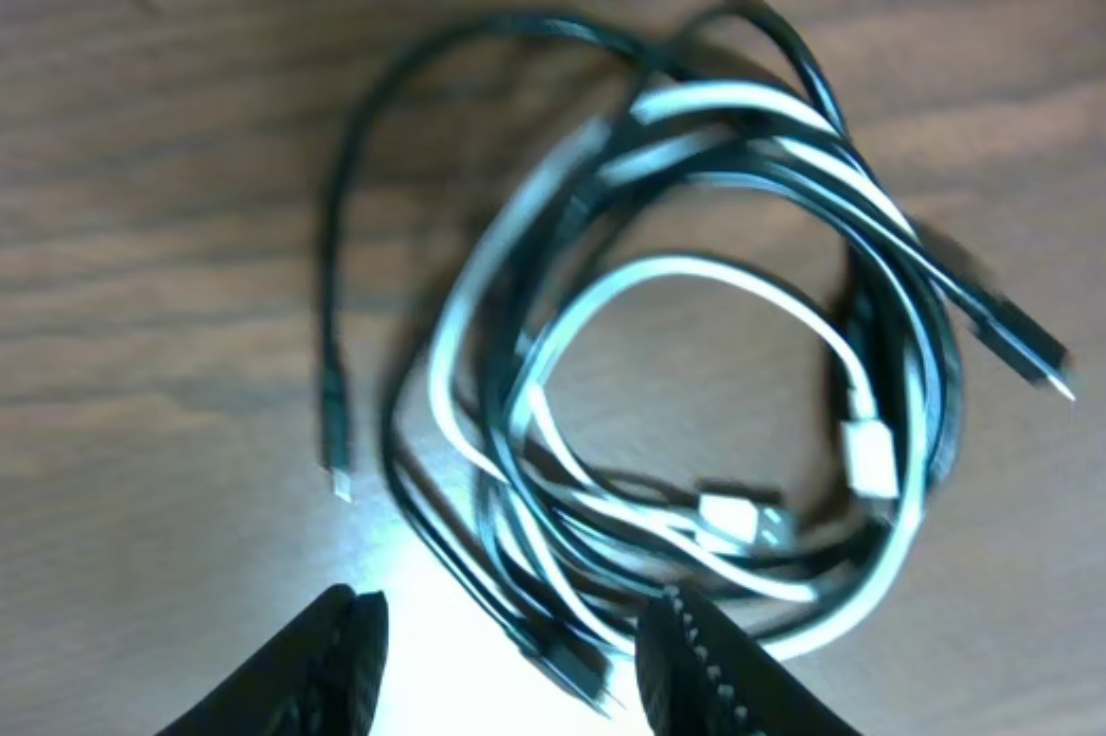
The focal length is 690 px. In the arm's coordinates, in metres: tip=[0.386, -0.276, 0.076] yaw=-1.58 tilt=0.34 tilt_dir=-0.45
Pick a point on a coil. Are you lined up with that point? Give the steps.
Coil: at (680, 361)
Spot straight below the gripper: (461, 467)
Gap right in the picture ≈ 0.056 m
Gap up in the picture ≈ 0.027 m
Picture right, in the arm's axes = (cos(yaw), sin(yaw)) = (cos(-1.58), sin(-1.58)) = (-0.009, -1.000)
Picture up, in the arm's axes = (-sin(yaw), cos(yaw)) = (1.000, -0.009)
Move = gap right * picture right + gap up * picture up = 0.056 * (-0.009, -1.000) + 0.027 * (1.000, -0.009) = (0.026, -0.056) m
New position = tip + move = (0.386, -0.276) + (0.026, -0.056) = (0.412, -0.332) m
Length of the move = sqrt(0.026^2 + (-0.056)^2) = 0.062 m
Lined up (within 0.02 m)? 0.062 >= 0.02, so no
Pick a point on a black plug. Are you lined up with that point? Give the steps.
Black plug: at (1034, 353)
Spot straight below the gripper: (461, 467)
Gap right in the picture ≈ 0.139 m
Gap up in the picture ≈ 0.031 m
Picture right, in the arm's axes = (cos(yaw), sin(yaw)) = (cos(-1.58), sin(-1.58)) = (-0.009, -1.000)
Picture up, in the arm's axes = (-sin(yaw), cos(yaw)) = (1.000, -0.009)
Move = gap right * picture right + gap up * picture up = 0.139 * (-0.009, -1.000) + 0.031 * (1.000, -0.009) = (0.030, -0.139) m
New position = tip + move = (0.386, -0.276) + (0.030, -0.139) = (0.416, -0.415) m
Length of the move = sqrt(0.030^2 + (-0.139)^2) = 0.142 m
Lined up (within 0.02 m)? 0.142 >= 0.02, so no
